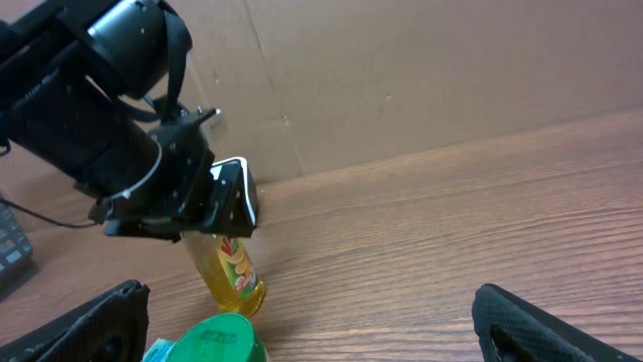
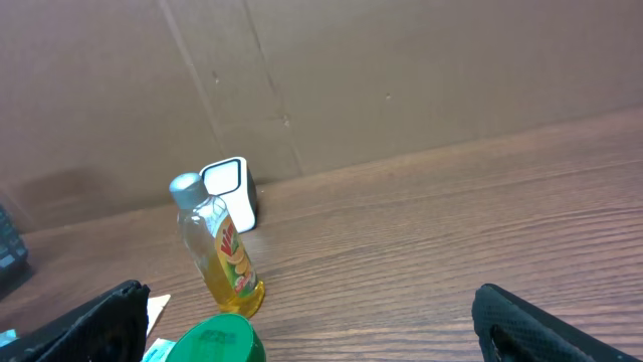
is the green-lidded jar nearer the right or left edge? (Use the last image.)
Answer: Left
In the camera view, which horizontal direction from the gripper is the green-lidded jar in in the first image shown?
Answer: Left
